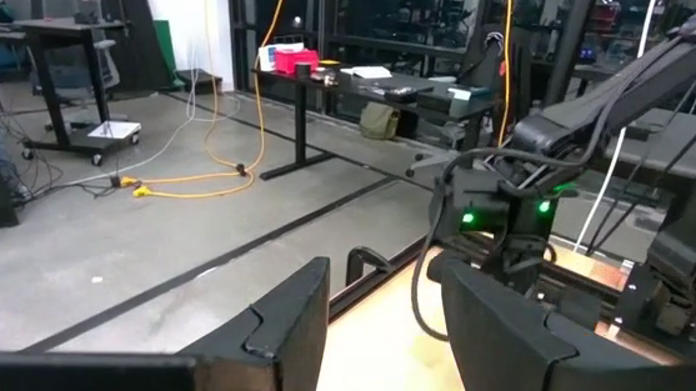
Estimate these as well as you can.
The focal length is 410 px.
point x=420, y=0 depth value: 3.65 meters
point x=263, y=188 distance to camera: 2.93 meters
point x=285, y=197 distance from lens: 2.81 meters
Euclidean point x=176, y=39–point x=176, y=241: 3.43 meters
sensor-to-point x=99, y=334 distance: 1.62 meters
